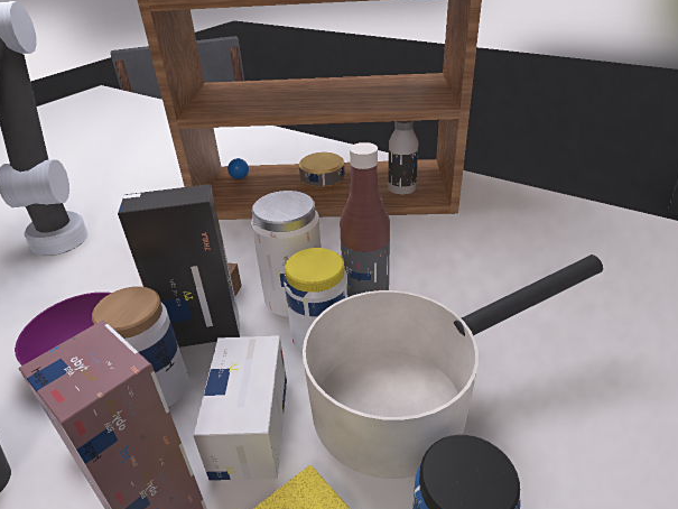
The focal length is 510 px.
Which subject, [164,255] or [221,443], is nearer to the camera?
[221,443]

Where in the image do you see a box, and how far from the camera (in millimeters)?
[117,427], 352 millimeters

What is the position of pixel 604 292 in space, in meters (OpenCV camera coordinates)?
(0.359, 0.051, 0.690)

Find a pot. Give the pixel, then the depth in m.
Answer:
(403, 370), 0.589 m

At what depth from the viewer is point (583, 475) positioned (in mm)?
481

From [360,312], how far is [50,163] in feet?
1.777

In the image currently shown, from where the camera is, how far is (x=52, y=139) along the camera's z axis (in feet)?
4.002

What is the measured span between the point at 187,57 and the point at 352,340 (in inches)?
21.93

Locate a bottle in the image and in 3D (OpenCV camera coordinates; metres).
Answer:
[402,158], at (0.108, -0.162, 0.860)

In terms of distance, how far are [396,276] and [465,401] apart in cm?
29.3

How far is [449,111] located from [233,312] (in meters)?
0.434

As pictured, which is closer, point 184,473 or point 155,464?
point 155,464

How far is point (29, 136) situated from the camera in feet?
2.468

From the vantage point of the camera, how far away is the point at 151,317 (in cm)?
50.0

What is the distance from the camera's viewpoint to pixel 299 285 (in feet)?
1.822

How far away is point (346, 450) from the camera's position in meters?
0.480

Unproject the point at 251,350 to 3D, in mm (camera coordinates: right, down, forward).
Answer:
(-91, 100, 530)

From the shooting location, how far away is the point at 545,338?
24.65 inches

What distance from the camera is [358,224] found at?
577mm

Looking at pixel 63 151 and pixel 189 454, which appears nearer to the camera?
pixel 189 454
